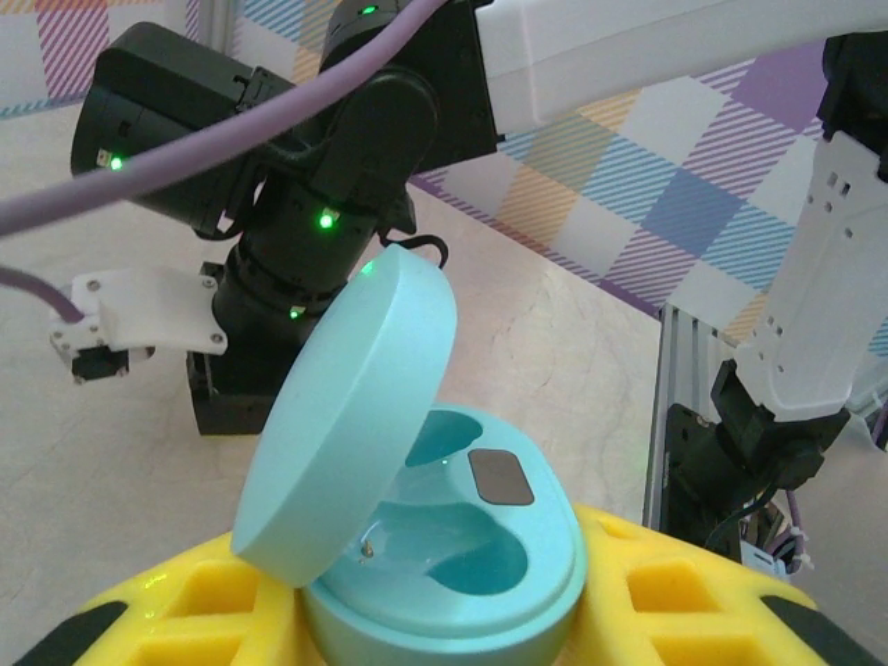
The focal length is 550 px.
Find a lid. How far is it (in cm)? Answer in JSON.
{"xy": [358, 391], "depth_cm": 5.0}
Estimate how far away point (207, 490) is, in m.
0.342
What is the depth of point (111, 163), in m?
0.210
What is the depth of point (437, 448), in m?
0.104
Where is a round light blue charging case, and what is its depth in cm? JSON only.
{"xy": [421, 521], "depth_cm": 7.5}
